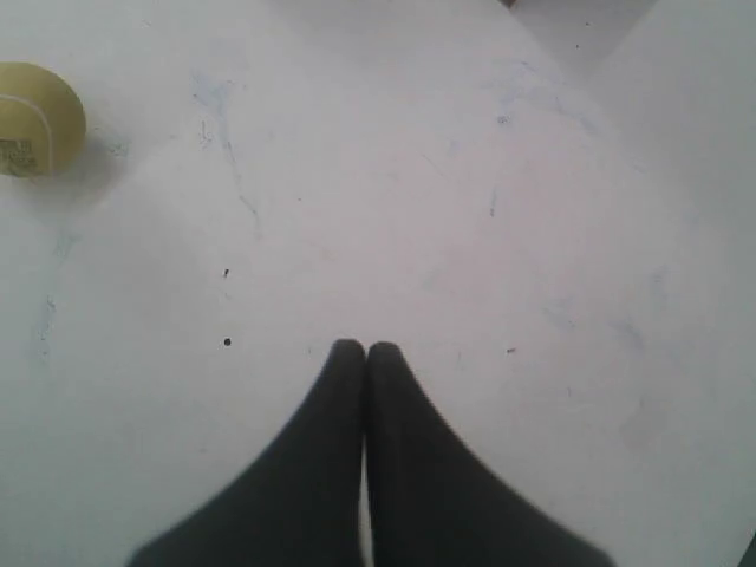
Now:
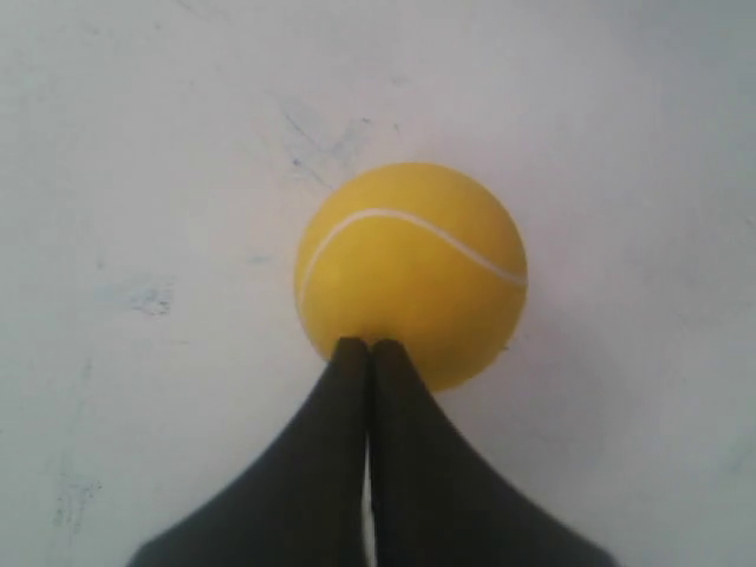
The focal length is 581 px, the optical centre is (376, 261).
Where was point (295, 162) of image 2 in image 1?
[214, 144]
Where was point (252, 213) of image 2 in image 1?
[191, 163]
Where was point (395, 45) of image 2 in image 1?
[265, 101]
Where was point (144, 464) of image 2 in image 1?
[124, 272]
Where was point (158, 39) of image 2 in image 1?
[157, 87]
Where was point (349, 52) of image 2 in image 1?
[243, 101]
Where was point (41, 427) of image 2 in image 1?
[76, 248]
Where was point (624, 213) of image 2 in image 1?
[369, 182]
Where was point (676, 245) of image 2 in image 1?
[393, 198]
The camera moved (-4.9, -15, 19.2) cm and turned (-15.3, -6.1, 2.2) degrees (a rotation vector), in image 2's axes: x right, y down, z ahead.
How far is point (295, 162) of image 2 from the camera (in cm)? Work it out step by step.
Match in image 1: (214, 144)
Lens distortion: small
Corrected for the turn = (214, 144) rotated by (15.3, 6.1, -2.2) degrees = (260, -20)
Shift in y = -20 − 162 = -182 px
Pixels from centre = -20 − 261 = -281 px
Depth = (focal length × move down − pixels from centre × move ahead) / shift = (581 × (-15) − (-281) × 19.2) / (-182) = (-8715 − (-5395.2)) / (-182) = -3319.8 / (-182) = 18.2 cm
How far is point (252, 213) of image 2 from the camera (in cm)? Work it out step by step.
Match in image 1: (191, 163)
Lens distortion: small
Corrected for the turn = (191, 163) rotated by (15.3, 6.1, -2.2) degrees = (238, 4)
Shift in y = 4 − 213 = -209 px
Pixels from centre = 4 − 261 = -257 px
Depth = (focal length × move down − pixels from centre × move ahead) / shift = (581 × (-15) − (-257) × 19.2) / (-209) = (-8715 − (-4934.4)) / (-209) = -3780.6 / (-209) = 18.1 cm
